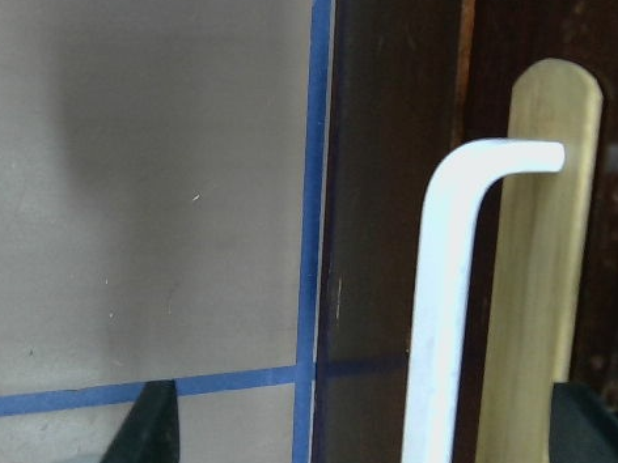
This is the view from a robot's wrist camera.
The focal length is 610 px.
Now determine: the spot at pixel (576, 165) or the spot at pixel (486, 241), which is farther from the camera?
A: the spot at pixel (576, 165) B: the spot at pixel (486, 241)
B
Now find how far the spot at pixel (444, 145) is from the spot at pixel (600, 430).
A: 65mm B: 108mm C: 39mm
B
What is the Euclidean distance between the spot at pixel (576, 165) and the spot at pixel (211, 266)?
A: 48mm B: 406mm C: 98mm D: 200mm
D
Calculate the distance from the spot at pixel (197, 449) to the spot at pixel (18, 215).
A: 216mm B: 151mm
B
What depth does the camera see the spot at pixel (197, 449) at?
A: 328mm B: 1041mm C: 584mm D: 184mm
A
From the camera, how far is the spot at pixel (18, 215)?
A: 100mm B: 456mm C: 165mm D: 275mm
D
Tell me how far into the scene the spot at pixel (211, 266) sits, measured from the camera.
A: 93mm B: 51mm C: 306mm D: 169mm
C
